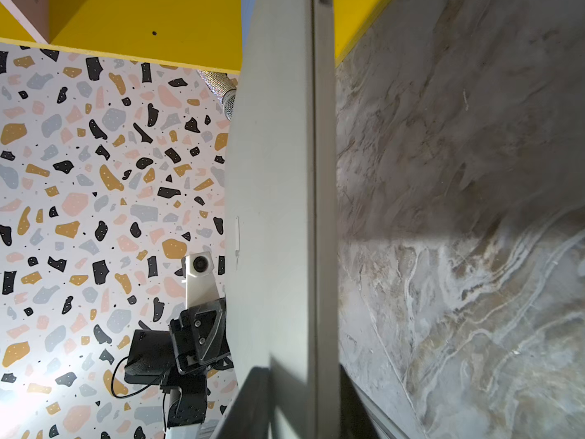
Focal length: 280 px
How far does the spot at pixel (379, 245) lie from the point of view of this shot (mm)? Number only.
341
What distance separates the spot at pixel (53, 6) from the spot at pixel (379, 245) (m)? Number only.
0.519
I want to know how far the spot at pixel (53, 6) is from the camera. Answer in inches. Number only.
14.9
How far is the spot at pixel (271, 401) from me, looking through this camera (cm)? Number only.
8.9
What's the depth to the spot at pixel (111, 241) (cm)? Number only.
75.0
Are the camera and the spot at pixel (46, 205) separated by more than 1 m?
no
